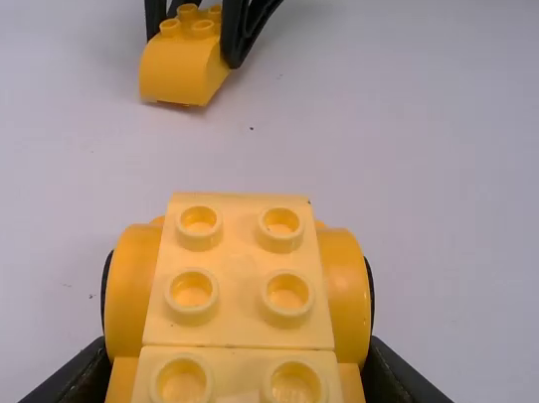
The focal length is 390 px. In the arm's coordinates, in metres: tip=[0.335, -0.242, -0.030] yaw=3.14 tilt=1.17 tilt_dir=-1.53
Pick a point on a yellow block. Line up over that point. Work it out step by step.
Yellow block: pixel (184, 69)
Spot straight below the gripper: (231, 360)
Gap right in the picture ≈ -0.017 m
Gap up in the picture ≈ 0.119 m
Picture right, in the arm's axes = (cos(yaw), sin(yaw)) = (cos(3.14), sin(3.14)) = (-1.000, 0.002)
Picture up, in the arm's axes = (-sin(yaw), cos(yaw)) = (-0.002, -1.000)
Move = gap right × picture right + gap up × picture up = -0.017 × (-1.000, 0.002) + 0.119 × (-0.002, -1.000) = (0.017, -0.119) m
New position = tip + move = (0.335, -0.242) + (0.017, -0.119) = (0.352, -0.361) m
Distance to move = √(0.017² + (-0.119)²) = 0.120 m
Lined up before the move (within 0.02 m)? 0.120 ≥ 0.02, so no
